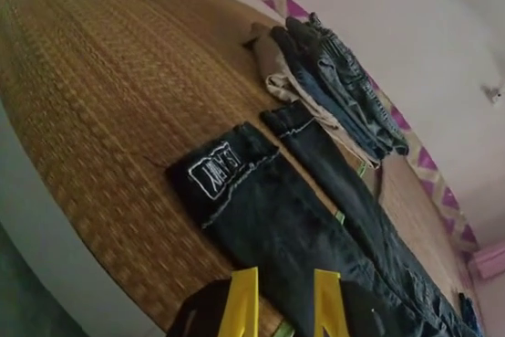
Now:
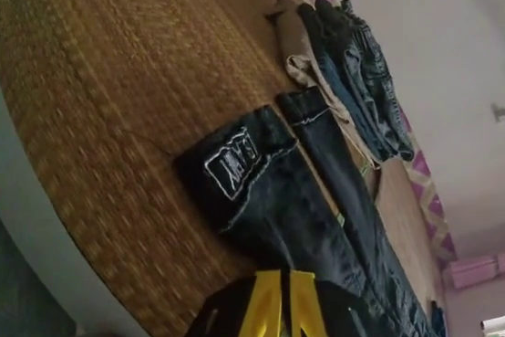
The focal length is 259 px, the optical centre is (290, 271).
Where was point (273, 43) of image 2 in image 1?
[253, 68]
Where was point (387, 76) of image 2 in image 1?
[364, 77]
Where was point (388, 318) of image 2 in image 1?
[407, 308]
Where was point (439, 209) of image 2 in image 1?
[453, 201]
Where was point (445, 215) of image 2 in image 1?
[460, 206]
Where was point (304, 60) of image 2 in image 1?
[281, 78]
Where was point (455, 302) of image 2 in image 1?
[485, 293]
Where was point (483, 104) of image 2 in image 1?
[474, 88]
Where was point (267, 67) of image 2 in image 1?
[249, 90]
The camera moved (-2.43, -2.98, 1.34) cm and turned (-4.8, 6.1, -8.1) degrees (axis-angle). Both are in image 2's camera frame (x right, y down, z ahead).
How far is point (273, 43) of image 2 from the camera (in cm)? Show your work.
Same point in image 1: (253, 68)
Lens distortion: too large to triangulate
Estimated depth ≈ 34.4 cm
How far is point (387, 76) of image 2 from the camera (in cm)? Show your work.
Same point in image 1: (364, 77)
Lens distortion: too large to triangulate
Estimated depth ≈ 38.3 cm
